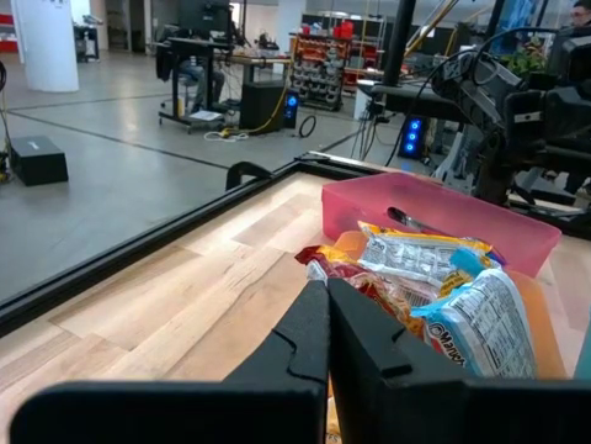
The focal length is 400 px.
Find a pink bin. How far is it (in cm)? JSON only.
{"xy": [345, 201], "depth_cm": 52.7}
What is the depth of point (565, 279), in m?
0.512
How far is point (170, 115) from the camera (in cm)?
432.6
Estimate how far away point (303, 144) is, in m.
4.113
